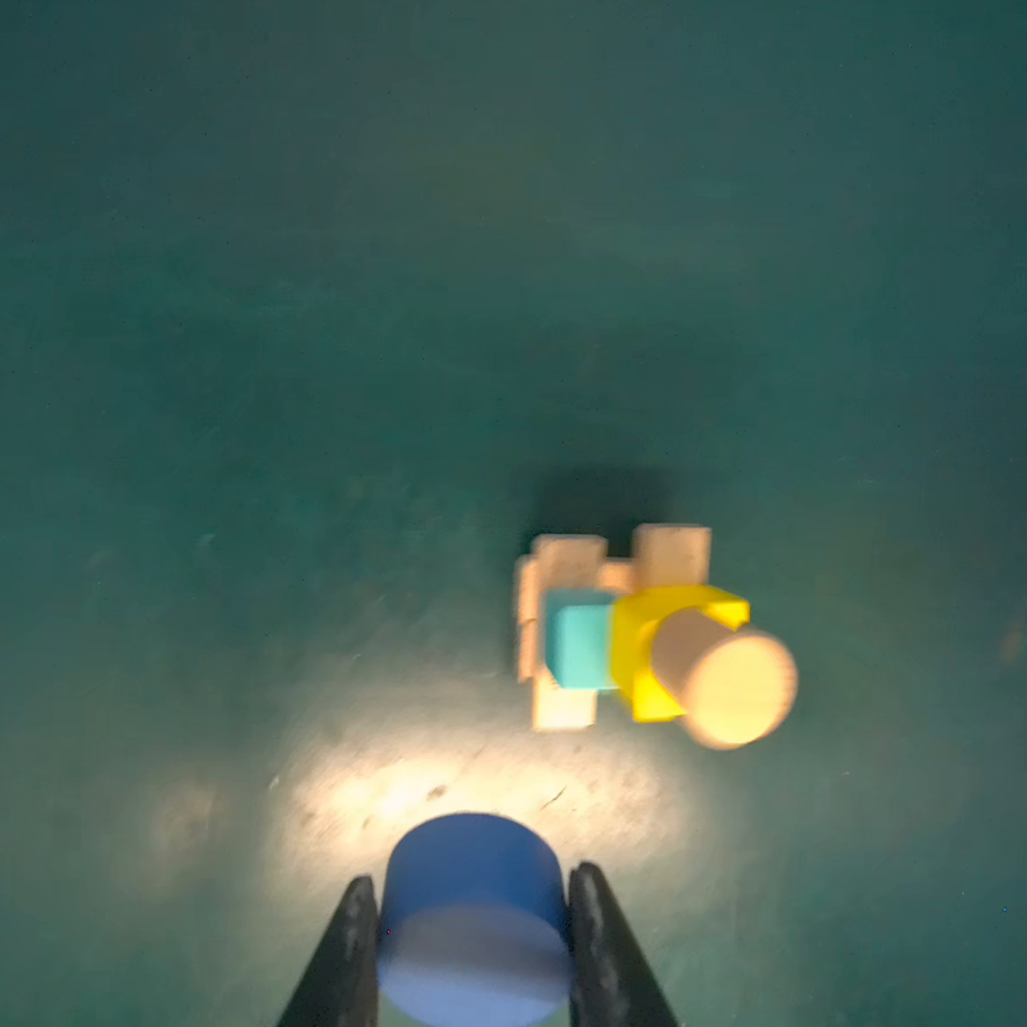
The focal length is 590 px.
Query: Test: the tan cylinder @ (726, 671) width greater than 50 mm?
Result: no
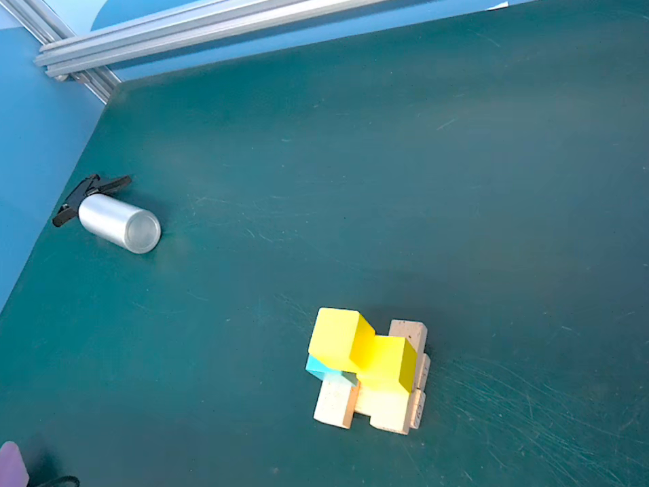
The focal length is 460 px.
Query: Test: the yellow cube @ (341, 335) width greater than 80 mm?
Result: no
